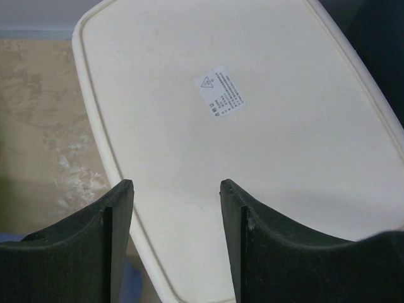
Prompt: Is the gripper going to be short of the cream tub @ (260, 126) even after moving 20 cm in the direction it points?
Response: No.

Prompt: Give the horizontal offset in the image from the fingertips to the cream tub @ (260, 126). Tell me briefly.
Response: Around 7.2 cm right.

